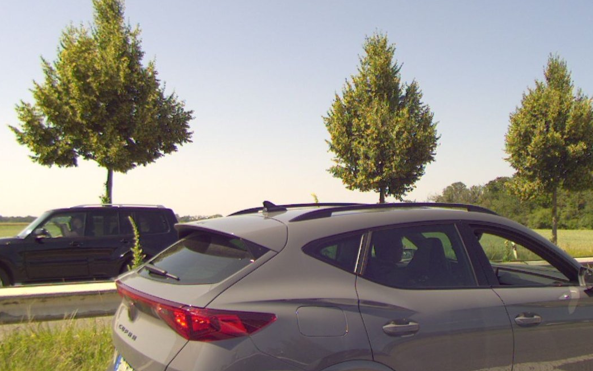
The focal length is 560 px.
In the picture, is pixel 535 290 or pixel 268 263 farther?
pixel 535 290

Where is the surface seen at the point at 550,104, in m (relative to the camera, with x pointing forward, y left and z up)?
(30.52, -13.94, 4.25)

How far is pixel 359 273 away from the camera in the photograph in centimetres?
289

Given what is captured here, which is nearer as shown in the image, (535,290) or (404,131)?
(535,290)

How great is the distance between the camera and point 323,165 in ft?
84.2

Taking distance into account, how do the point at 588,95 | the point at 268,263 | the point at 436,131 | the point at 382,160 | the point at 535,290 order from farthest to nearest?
1. the point at 588,95
2. the point at 436,131
3. the point at 382,160
4. the point at 535,290
5. the point at 268,263

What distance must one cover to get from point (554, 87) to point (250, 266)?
109 feet

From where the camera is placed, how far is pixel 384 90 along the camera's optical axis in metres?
25.8

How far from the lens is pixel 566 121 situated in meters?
30.1

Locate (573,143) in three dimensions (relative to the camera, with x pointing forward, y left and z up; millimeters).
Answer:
(29676, -14862, 2183)

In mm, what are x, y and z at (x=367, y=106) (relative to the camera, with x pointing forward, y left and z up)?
(24370, -3075, 3297)

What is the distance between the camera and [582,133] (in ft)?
99.5

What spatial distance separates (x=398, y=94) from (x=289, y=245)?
24315mm

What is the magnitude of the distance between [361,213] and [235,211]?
87 cm

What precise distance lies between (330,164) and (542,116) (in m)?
14.0

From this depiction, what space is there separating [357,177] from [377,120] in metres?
2.56

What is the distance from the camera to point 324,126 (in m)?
24.8

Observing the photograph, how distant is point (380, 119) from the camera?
79.1ft

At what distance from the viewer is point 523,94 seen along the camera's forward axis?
32.1 metres

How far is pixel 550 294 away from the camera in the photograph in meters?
3.37

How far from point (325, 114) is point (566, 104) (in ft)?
46.1

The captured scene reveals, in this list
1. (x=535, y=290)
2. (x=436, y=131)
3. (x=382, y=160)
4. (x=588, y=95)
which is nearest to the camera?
(x=535, y=290)

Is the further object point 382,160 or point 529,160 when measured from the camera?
point 529,160
